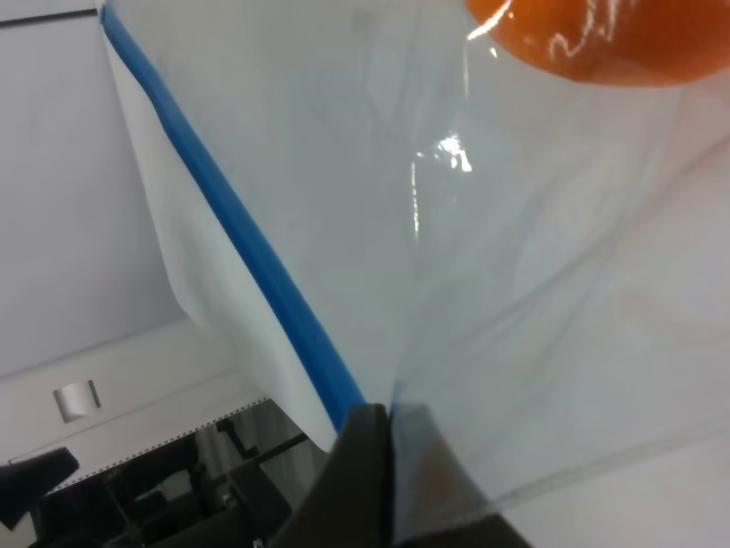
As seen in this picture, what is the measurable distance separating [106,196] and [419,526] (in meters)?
0.78

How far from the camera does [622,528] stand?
10.89 inches

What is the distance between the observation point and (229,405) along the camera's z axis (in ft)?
4.63

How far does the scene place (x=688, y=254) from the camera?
21.6 centimetres

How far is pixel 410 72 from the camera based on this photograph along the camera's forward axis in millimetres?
298

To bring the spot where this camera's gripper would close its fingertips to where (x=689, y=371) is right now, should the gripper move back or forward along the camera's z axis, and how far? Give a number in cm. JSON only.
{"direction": "forward", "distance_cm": 11.1}

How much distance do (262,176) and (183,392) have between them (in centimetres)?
98.4

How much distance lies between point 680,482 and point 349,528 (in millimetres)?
206

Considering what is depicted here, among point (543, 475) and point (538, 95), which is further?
point (543, 475)

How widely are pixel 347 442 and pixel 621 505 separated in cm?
21.2

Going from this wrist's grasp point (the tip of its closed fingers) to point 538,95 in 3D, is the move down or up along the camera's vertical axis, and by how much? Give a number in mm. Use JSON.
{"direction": "up", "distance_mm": 89}

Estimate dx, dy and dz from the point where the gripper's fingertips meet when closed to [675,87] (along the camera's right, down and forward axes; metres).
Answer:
(0.080, -0.080, 0.068)

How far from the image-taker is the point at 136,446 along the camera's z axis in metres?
1.33

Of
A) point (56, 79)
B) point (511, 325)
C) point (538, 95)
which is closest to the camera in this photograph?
point (538, 95)

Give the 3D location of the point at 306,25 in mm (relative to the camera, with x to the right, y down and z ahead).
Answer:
(-30, -124, 348)

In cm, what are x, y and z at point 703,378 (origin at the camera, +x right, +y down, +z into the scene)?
(10.8, 3.3, 22.6)

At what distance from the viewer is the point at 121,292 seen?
85.2cm

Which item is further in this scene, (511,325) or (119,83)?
(119,83)

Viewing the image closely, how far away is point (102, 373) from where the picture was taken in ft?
4.12

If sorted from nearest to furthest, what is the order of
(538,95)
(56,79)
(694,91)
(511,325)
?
(694,91), (538,95), (511,325), (56,79)

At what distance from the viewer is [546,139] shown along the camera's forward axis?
238mm

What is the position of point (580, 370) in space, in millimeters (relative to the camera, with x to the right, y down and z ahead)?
(83, 37, 273)

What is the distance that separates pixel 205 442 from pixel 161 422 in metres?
1.81

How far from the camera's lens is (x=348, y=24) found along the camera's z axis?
1.041ft

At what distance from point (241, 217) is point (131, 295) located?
1.390 feet

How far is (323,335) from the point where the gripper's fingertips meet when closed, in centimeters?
32.9

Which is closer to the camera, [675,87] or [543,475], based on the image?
[675,87]
